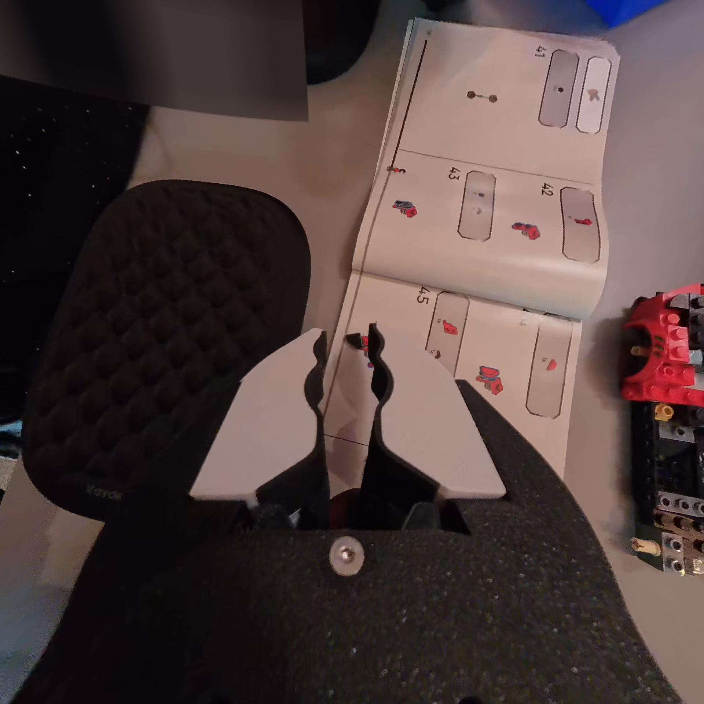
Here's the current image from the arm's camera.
Operator: Checking: how far is the surface at column 562, row 531 from my camera right now, in millimetres?
Robot: 56mm
Operator: Checking: how far is the surface at column 40, row 134 from my camera right now, in millimetres?
Robot: 151mm
Operator: Checking: how far is the surface at column 279, row 369 from my camera right now, in millimetres?
Robot: 99mm
Operator: Checking: how far is the surface at column 47, row 159 from my camera right now, in millimetres?
Robot: 156mm
Operator: Checking: how far is the surface at column 545, row 105 from my camera right now, in millimetres?
Robot: 182mm
Operator: Checking: how far is the surface at column 658, row 641 from my camera right now, in millimetres?
Robot: 132mm
